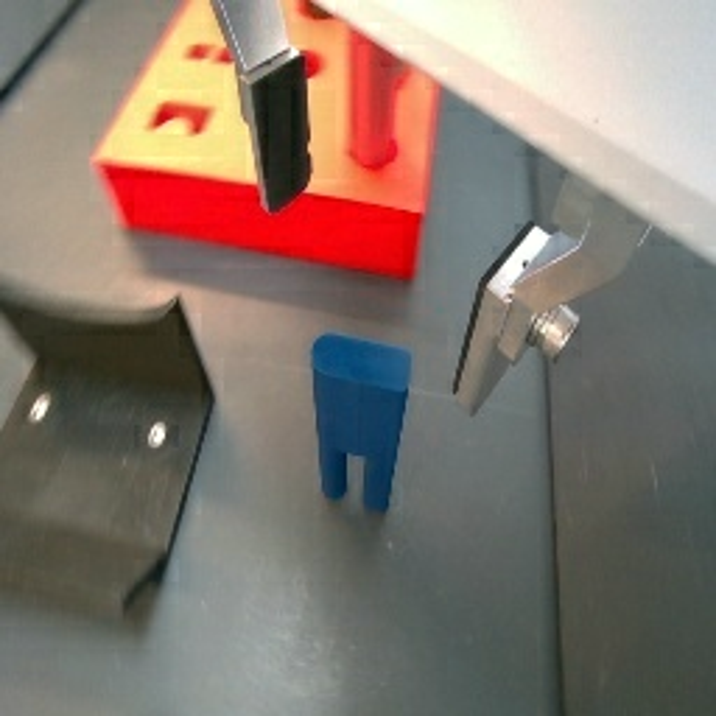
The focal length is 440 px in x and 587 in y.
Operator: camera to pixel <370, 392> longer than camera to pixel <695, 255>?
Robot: No
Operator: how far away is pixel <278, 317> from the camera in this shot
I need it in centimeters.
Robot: 30.5 centimeters
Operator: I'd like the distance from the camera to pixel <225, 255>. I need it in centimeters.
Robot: 32.9 centimeters
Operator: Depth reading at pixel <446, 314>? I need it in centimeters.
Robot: 30.7 centimeters
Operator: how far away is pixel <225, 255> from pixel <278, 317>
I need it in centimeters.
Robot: 6.2 centimeters
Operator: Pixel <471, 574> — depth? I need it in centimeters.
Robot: 23.3 centimeters
